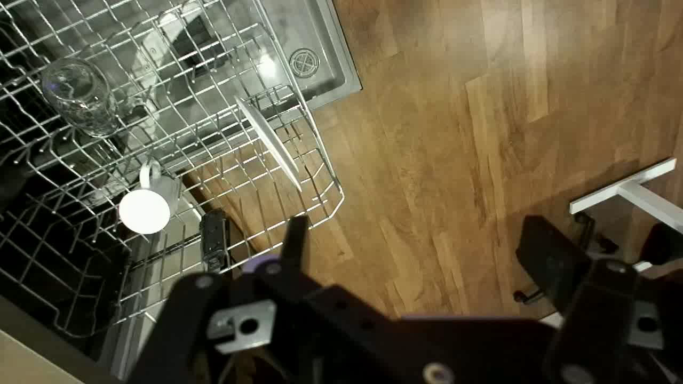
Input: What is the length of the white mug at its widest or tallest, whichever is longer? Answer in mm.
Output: 119
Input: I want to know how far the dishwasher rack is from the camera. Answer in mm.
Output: 765
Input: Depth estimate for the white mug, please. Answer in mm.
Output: 674
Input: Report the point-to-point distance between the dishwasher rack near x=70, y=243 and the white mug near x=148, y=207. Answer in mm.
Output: 230
